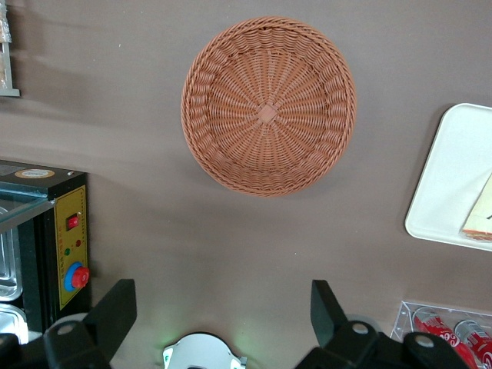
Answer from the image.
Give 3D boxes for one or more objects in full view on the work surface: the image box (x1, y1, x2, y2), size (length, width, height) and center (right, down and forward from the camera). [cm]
round wicker basket: [181, 17, 356, 197], [28.6, 28.0, 5.5], [3.9, -12.7, 52.6] cm

